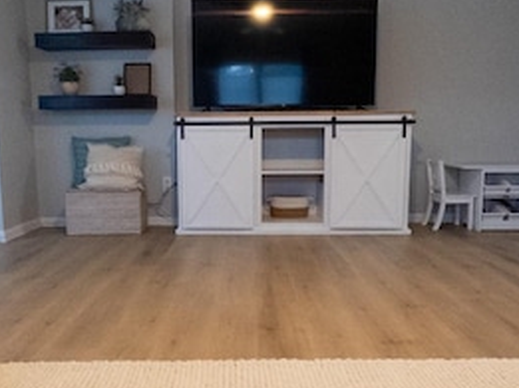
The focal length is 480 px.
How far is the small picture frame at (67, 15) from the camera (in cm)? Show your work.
Opposite edges: (45, 15), (92, 15)
Actual span ≈ 37.0 cm
Span in the image = 92 − 45 = 47 px
Distance from the camera = focal length × actual span ÷ span in the image = 480 × 37.0 ÷ 47 = 377.9 cm
